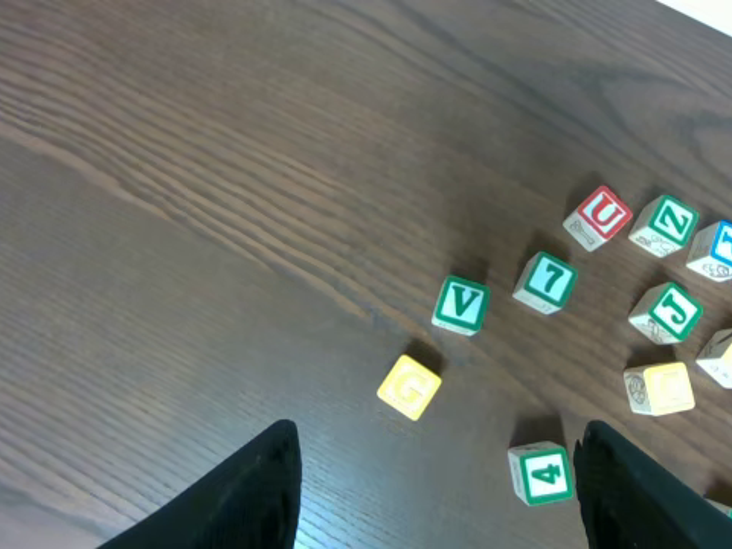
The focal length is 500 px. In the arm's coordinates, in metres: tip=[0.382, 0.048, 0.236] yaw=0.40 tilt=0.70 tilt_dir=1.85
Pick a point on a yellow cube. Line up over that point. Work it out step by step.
Yellow cube: at (409, 386)
Spot straight below the gripper: (396, 411)
Error right in the picture ≈ 0.008 m
Error up in the picture ≈ 0.015 m
Picture right, in the arm's axes = (cos(yaw), sin(yaw)) = (cos(0.40), sin(0.40)) = (0.921, 0.389)
Picture up, in the arm's axes = (-sin(yaw), cos(yaw)) = (-0.389, 0.921)
Move = error right * picture right + error up * picture up = 0.008 * (0.921, 0.389) + 0.015 * (-0.389, 0.921) = (0.002, 0.017) m
New position = tip + move = (0.382, 0.048) + (0.002, 0.017) = (0.384, 0.065) m
Length of the move = sqrt(0.002^2 + 0.017^2) = 0.017 m
Already lined up (within 0.02 m)? 0.017 < 0.02, so yes
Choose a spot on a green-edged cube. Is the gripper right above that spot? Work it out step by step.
Green-edged cube: at (545, 287)
Spot straight below the gripper: (396, 411)
Error right in the picture ≈ 0.095 m
Error up in the picture ≈ 0.079 m
Picture right, in the arm's axes = (cos(yaw), sin(yaw)) = (cos(0.40), sin(0.40)) = (0.921, 0.389)
Picture up, in the arm's axes = (-sin(yaw), cos(yaw)) = (-0.389, 0.921)
Move = error right * picture right + error up * picture up = 0.095 * (0.921, 0.389) + 0.079 * (-0.389, 0.921) = (0.057, 0.110) m
New position = tip + move = (0.382, 0.048) + (0.057, 0.110) = (0.439, 0.158) m
Length of the move = sqrt(0.057^2 + 0.110^2) = 0.124 m
Lined up (within 0.02 m)? 0.124 >= 0.02, so no
